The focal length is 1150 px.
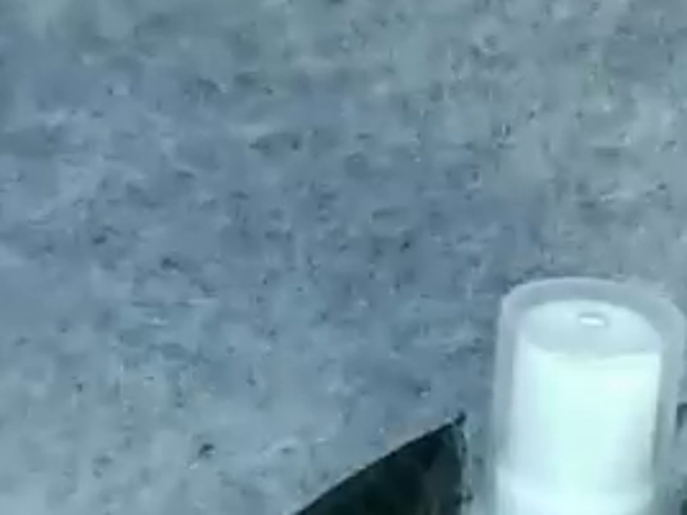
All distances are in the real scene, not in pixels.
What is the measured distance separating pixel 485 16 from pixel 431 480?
0.163 feet

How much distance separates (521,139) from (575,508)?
0.135ft

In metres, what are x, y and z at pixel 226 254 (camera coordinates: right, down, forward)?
(-0.013, 0.000, 0.138)

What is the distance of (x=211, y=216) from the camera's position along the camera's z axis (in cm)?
13.7

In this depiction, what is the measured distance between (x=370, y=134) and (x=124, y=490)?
55 millimetres

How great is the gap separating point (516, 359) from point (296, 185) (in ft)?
0.121

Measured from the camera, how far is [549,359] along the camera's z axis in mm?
107

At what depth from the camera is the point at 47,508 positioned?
0.496 feet

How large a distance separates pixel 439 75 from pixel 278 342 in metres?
0.037

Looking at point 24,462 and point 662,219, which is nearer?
point 662,219

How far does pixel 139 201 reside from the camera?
5.44 inches

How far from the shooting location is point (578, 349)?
107 millimetres

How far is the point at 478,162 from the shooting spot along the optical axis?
12.8cm

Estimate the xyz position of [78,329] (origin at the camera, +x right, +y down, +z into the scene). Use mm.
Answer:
(-31, 9, 144)

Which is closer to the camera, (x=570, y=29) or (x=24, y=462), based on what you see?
(x=570, y=29)

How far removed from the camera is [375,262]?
13.4cm

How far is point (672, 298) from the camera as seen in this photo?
127 mm

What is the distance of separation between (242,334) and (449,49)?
4.2cm

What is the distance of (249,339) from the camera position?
140 mm

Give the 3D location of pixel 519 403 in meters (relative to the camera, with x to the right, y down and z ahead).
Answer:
(0.017, 0.014, 0.111)
